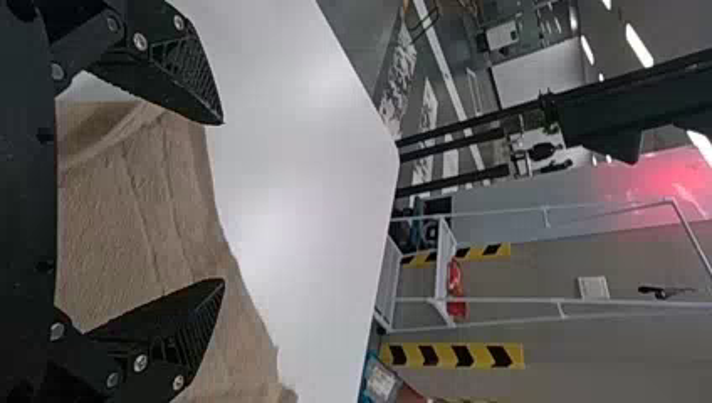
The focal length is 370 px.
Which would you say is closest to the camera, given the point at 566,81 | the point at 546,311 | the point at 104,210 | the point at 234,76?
the point at 104,210

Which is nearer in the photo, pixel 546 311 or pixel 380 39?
pixel 546 311

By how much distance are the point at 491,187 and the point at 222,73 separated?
2.561 m

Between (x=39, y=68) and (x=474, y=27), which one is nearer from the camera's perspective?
(x=39, y=68)

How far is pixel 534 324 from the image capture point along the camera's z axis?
1.839 meters

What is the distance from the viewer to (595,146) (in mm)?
1756

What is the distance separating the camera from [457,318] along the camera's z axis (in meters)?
2.021

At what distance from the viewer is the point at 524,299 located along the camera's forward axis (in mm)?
1620

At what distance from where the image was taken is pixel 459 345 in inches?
76.81

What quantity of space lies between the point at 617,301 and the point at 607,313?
5.73 inches

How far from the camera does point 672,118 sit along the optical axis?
153.7cm

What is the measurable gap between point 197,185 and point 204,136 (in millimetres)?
48

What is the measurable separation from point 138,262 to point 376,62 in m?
3.081

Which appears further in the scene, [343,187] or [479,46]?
[479,46]

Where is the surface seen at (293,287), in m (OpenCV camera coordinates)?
(-0.074, 0.096, 0.395)

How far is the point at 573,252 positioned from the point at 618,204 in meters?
0.342

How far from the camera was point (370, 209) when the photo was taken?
0.590 m

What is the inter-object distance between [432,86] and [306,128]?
435.9 cm

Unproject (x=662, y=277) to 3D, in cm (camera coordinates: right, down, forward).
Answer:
(142.5, 37.0, 171.0)

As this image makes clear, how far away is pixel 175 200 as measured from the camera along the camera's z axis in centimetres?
29.1

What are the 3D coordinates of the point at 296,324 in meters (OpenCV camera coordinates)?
(-0.069, 0.133, 0.387)

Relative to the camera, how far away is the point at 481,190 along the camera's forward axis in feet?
8.890

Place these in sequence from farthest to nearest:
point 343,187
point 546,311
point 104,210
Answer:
1. point 546,311
2. point 343,187
3. point 104,210
